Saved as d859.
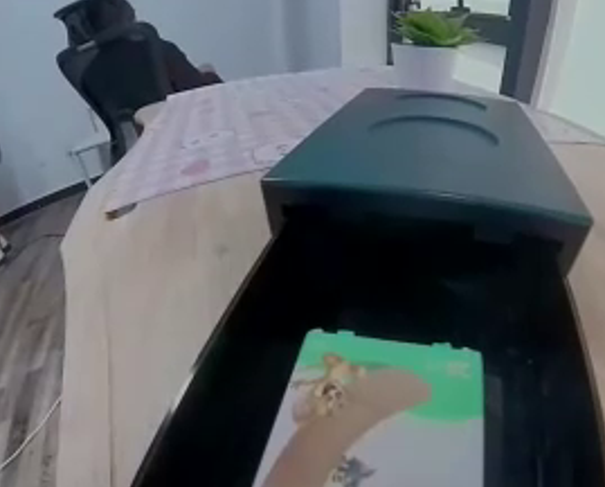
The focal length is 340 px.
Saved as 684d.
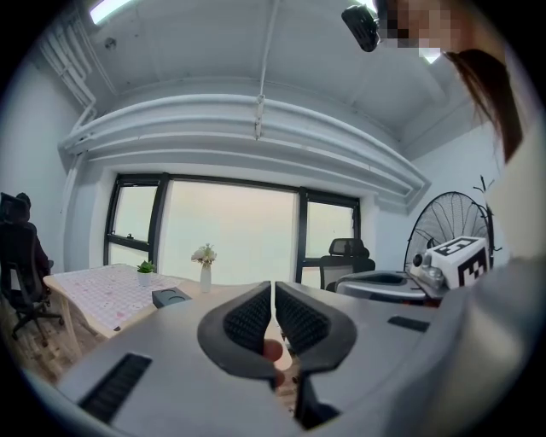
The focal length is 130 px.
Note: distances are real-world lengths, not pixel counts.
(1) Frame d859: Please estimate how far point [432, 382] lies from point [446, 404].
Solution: 0.009 meters.
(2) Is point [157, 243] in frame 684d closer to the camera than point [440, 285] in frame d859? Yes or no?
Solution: No.
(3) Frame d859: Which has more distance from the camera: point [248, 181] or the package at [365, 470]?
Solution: Point [248, 181].
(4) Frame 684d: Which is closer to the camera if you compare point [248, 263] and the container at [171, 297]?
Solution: The container at [171, 297].
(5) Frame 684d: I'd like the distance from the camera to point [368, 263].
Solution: 1.067 meters.
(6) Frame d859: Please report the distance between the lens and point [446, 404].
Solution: 0.090 meters.
